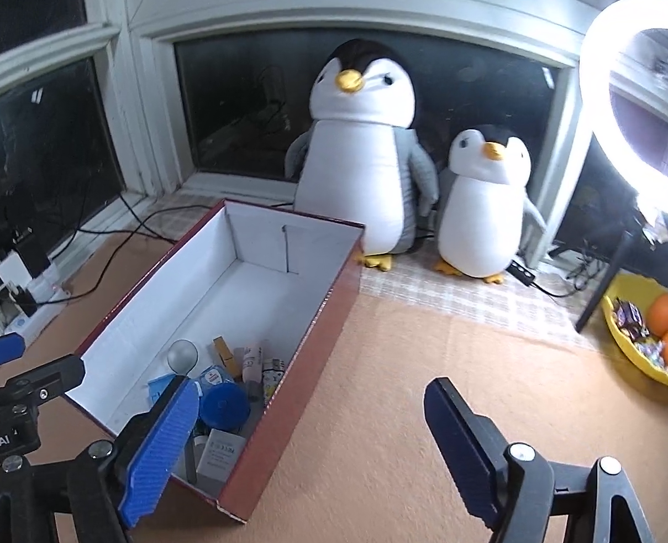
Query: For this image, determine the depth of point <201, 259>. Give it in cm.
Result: 40.4 cm
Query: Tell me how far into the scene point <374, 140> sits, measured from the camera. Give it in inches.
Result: 15.3 in
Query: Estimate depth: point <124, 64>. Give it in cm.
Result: 44.6 cm
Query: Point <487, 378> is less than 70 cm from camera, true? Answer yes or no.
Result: yes
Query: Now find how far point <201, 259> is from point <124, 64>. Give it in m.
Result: 0.420 m
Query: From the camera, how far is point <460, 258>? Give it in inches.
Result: 17.7 in
